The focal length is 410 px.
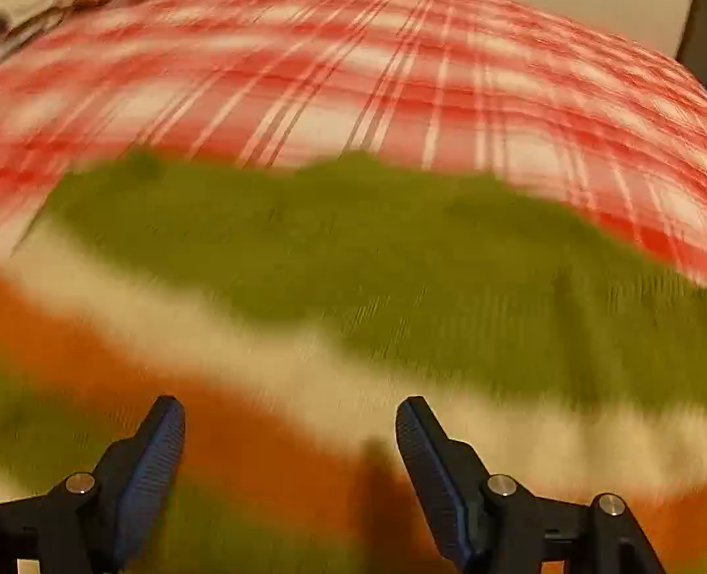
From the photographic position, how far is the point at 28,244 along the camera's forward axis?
0.159 m

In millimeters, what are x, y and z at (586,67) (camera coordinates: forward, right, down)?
(489, 381, -338)

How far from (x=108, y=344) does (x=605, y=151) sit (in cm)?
40.2

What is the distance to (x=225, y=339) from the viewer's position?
0.507 feet

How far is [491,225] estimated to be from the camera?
8.56 inches

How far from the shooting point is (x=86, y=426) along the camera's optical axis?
4.76 inches

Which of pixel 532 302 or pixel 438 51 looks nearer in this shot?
pixel 532 302

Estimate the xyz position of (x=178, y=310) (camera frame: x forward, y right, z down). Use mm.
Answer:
(162, -75, 10)

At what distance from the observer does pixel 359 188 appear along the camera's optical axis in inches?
9.55

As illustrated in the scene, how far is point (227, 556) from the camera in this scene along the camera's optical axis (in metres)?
0.106

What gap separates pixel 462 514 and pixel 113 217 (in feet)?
0.719

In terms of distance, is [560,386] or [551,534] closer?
[551,534]

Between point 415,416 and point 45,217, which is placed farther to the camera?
point 45,217

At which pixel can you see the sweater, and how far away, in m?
(350, 271), 0.196 m

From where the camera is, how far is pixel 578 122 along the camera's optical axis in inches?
13.24

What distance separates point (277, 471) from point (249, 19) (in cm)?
57.5

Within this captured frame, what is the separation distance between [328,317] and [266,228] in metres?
0.071

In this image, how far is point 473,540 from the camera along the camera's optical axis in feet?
0.217
